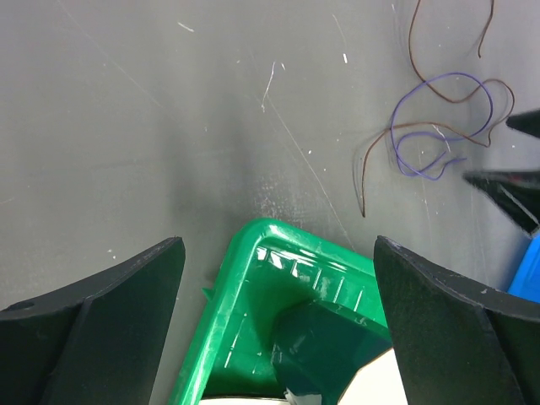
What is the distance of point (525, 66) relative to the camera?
15.34 inches

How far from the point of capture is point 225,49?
0.807ft

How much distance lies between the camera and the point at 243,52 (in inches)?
9.90

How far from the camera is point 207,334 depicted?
18.9 cm

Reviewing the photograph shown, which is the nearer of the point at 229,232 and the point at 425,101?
the point at 229,232

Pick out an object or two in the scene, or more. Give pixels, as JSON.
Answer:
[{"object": "brown wire", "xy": [363, 181]}]

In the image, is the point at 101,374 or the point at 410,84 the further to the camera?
the point at 410,84

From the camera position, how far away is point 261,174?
0.862 feet

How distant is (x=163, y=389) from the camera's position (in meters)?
0.240

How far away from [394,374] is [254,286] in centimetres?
12.0

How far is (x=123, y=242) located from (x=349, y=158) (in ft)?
0.646

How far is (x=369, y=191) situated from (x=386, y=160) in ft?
0.116

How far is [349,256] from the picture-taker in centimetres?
22.7

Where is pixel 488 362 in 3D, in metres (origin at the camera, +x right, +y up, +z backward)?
(0.044, -0.033, -0.068)

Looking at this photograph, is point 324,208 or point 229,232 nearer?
point 229,232

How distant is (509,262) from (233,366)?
0.351m

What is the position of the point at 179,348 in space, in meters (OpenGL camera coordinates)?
(-0.071, -0.108, -0.243)

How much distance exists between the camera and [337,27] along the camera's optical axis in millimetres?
283
